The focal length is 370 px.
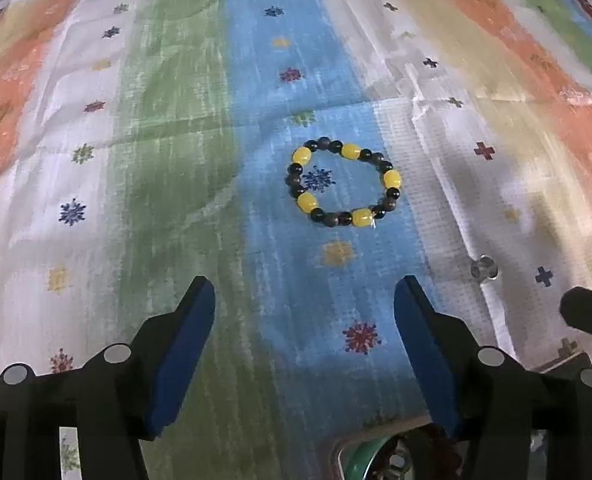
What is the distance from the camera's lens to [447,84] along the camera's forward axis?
0.309 m

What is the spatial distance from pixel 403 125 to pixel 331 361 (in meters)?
0.195

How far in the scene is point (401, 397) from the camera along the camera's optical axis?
0.656 feet

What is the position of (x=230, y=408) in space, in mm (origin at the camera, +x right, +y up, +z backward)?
(-37, -96, -192)

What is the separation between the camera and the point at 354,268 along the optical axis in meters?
0.236

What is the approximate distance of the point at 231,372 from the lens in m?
0.202

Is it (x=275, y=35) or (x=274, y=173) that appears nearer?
(x=274, y=173)

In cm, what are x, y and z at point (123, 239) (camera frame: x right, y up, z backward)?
(-11.9, -0.2, -23.8)

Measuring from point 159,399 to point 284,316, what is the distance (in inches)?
5.92

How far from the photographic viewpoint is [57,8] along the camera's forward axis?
0.373m

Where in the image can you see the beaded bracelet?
(343, 183)

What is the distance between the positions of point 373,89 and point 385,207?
124 millimetres

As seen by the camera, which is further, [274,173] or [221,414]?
[274,173]

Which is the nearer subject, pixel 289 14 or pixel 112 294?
pixel 112 294

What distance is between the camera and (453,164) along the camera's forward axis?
0.269 metres

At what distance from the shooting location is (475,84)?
0.311 metres

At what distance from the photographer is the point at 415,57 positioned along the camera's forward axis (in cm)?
32.6

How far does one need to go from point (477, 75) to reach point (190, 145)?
0.288 metres
